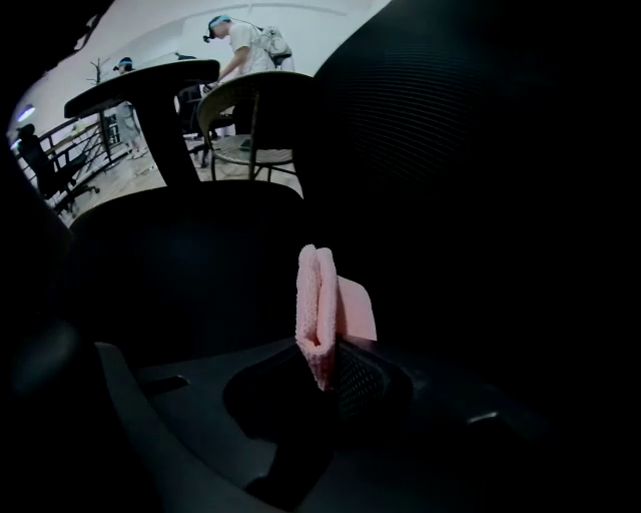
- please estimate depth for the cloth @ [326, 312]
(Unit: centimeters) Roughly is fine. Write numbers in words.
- Nine centimetres.
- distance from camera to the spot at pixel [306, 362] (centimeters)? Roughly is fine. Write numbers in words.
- Eight centimetres.
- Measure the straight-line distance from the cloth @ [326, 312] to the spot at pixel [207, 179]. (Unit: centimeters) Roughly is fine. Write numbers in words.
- One hundred forty-four centimetres.
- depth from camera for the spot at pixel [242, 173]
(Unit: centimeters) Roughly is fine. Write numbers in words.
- One hundred thirteen centimetres.
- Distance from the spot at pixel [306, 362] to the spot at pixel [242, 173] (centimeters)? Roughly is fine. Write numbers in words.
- One hundred forty-eight centimetres.
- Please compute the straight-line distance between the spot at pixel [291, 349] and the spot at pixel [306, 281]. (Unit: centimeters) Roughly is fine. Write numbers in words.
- Four centimetres.
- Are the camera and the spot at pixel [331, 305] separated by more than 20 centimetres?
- No.
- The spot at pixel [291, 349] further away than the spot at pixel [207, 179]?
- No.
